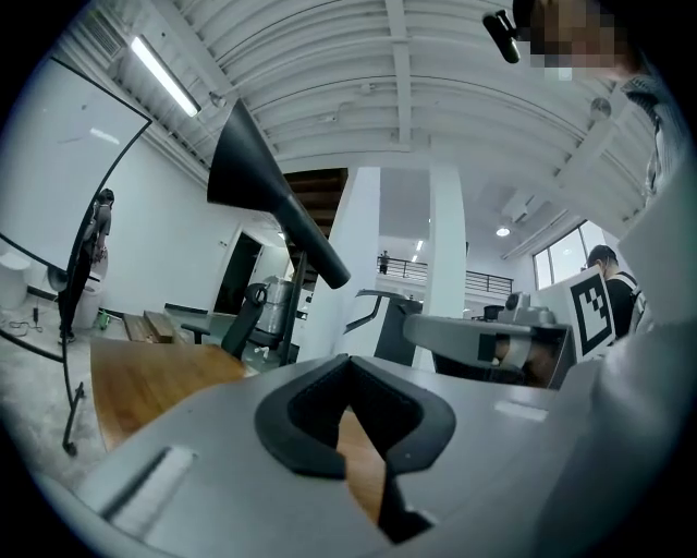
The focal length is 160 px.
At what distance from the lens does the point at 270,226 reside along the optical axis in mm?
3886

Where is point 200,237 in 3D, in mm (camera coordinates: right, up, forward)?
(-2842, 760, 2468)

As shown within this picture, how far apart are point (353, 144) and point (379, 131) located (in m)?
0.330

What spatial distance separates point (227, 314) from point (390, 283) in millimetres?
5301

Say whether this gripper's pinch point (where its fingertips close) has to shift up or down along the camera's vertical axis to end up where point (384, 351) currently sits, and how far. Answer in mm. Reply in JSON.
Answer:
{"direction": "down", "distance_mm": 572}

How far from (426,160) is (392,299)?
55.94 inches

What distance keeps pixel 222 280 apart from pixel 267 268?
1132 millimetres

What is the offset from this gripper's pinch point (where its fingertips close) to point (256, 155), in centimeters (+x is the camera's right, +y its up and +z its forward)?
(-11.8, 19.7, 4.3)

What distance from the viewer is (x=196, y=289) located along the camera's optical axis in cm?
255.2

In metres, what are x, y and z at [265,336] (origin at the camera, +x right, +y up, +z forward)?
(-1.265, -0.892, 2.229)

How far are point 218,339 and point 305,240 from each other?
8.763 ft

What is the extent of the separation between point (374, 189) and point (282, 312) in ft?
8.411

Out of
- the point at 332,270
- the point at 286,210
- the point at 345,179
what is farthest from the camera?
the point at 345,179

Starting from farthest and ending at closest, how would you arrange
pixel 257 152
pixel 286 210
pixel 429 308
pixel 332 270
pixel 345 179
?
pixel 345 179 → pixel 429 308 → pixel 332 270 → pixel 286 210 → pixel 257 152

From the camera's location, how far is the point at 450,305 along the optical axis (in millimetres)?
885

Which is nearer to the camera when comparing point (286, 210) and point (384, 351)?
point (286, 210)

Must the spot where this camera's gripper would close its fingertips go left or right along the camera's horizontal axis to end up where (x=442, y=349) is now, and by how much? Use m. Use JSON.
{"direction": "right", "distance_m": 0.055}

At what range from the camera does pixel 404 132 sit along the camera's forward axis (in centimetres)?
121.2

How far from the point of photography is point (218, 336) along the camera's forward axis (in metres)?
2.028

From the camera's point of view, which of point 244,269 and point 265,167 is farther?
point 244,269

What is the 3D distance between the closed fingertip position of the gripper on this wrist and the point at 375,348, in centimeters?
134.8

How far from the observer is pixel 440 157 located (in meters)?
1.234

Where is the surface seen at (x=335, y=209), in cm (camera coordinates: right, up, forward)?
(-21.2, 103.1, 242.0)

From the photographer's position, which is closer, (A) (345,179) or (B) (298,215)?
(B) (298,215)

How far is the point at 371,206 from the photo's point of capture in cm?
267.9

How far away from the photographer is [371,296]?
4.946ft

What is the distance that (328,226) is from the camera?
262.6cm
